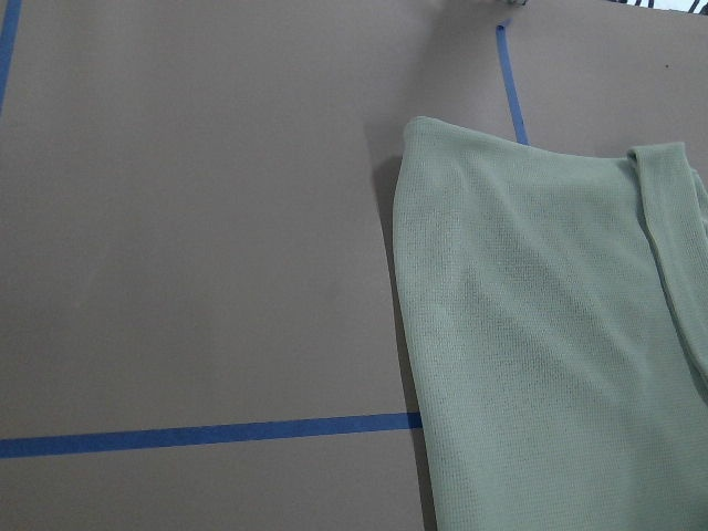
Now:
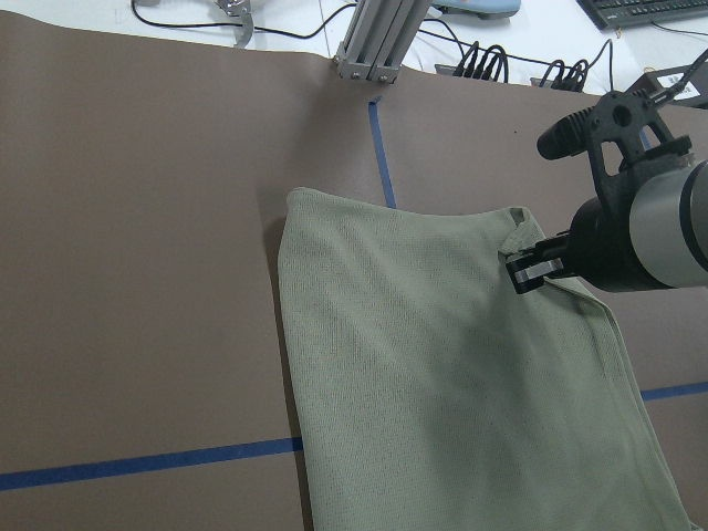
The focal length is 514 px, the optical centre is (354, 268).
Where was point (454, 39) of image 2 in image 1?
out of view
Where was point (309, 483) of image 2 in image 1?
[429, 468]
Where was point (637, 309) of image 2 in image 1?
out of view
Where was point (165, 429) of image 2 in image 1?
[266, 392]
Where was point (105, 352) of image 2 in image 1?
[199, 299]
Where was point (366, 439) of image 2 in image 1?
[495, 420]
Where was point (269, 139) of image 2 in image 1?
[381, 63]
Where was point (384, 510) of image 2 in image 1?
[516, 506]
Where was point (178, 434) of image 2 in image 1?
[280, 398]
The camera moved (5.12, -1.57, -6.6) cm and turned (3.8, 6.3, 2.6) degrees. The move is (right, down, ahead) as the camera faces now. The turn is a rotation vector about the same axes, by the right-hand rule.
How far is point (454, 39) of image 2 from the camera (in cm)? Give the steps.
Match in image 1: out of view, so can't triangulate
Depth ~ 81.3 cm
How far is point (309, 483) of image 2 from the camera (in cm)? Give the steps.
Match in image 1: (429, 468)
Lens distortion: small
Corrected for the turn = (429, 468) rotated by (-3.8, -6.3, -2.6) degrees = (383, 503)
Shift in x = 383 - 309 = 74 px
Pixels from centre = 383 - 354 = 29 px
Depth = (focal length * move right - pixels from centre * move ahead) / shift = (514 * 5.12 - 29 * (-6.6)) / 74 = (2631.68 - (-191.4)) / 74 = 2823.08 / 74 = 38.1 cm
